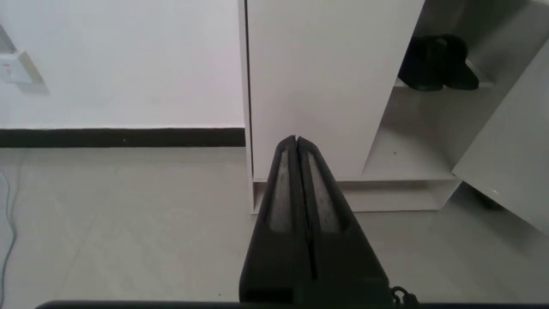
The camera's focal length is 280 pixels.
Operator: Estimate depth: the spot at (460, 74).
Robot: It's roughly 53.5 centimeters from the lens.
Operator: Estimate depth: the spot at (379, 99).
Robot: It's roughly 47.9 centimeters from the lens.
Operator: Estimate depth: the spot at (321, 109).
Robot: It's roughly 48.3 centimeters from the lens.
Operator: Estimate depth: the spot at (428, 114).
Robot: It's roughly 77.0 centimeters from the lens.
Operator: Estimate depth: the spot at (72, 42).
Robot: It's roughly 64.9 centimeters from the lens.
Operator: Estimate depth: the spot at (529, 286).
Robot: It's roughly 63.1 centimeters from the lens.
